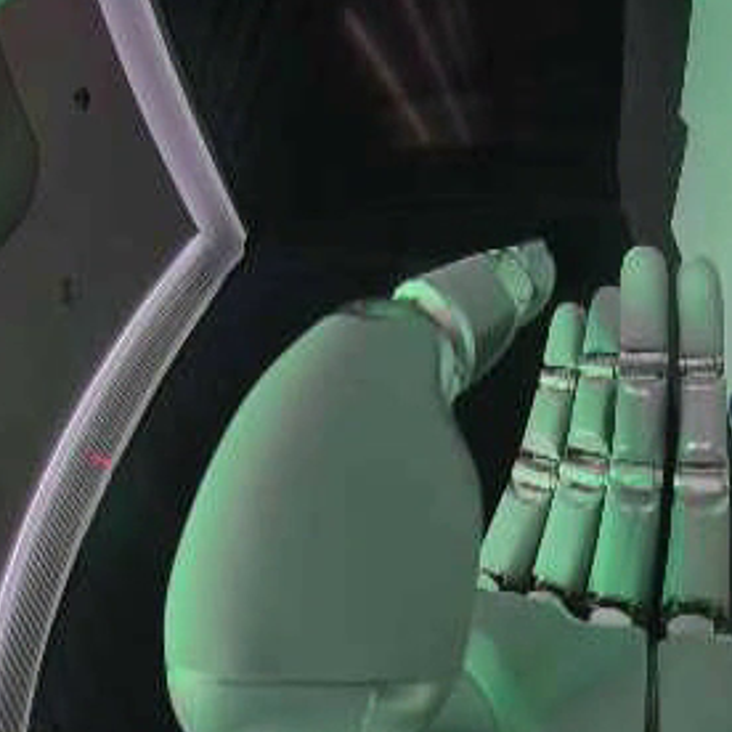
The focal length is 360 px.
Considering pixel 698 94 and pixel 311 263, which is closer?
pixel 698 94

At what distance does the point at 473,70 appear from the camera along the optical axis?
975 mm

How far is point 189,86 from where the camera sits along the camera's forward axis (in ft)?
4.49

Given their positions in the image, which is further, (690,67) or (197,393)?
(197,393)

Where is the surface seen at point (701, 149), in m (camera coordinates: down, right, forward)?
(-0.158, 0.276, 0.193)

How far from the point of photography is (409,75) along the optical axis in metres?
1.08

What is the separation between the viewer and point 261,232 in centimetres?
165.8

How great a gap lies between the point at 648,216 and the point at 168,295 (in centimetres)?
159.1

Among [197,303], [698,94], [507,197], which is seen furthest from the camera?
[197,303]

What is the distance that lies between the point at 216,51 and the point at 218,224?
594 mm

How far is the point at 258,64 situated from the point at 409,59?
2.021 feet

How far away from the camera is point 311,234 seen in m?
1.43

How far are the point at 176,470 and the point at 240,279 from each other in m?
0.69

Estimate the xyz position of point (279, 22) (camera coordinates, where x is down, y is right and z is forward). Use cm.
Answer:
(-100.0, -37.5, 111.3)

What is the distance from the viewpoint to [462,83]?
1.01 metres

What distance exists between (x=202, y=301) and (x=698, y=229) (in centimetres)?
165.8

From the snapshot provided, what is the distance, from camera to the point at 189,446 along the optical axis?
1177 mm

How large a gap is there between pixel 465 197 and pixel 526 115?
0.30 meters

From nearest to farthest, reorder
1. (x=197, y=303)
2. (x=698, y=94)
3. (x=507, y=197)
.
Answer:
(x=698, y=94), (x=507, y=197), (x=197, y=303)

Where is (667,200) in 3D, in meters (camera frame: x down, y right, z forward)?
(-0.160, 0.332, 0.293)

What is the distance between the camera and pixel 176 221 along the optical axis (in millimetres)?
1406

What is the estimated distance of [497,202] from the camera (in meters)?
1.05
